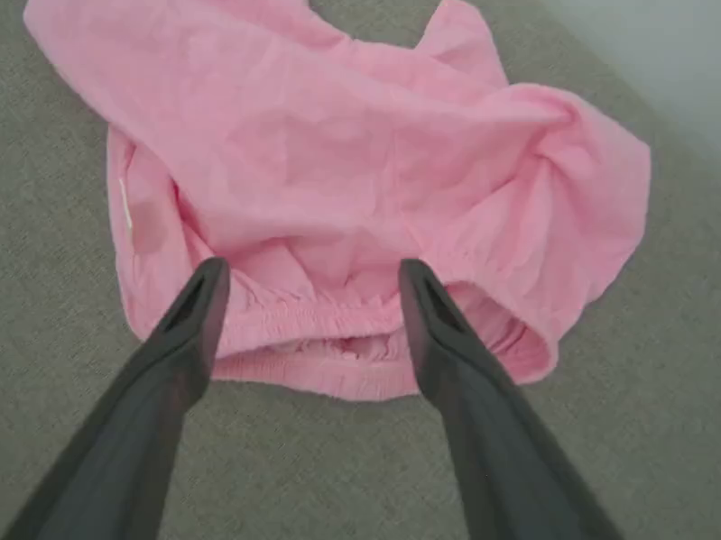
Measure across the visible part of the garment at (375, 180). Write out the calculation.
Real size ≈ 29.1 cm
Edge pixels: (107, 121), (639, 239)
Size in pixels = √((639 - 107)² + (239 - 121)²) = 545 px
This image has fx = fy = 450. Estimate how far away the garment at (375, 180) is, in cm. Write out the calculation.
Distance = focal length · real size / size in pixels = 450 · 29.1 / 545 = 24.0 cm
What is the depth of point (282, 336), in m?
0.21
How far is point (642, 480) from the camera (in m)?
0.24
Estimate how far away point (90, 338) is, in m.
0.23
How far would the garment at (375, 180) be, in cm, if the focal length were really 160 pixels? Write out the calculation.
Distance = focal length · real size / size in pixels = 160 · 29.1 / 545 = 8.5 cm
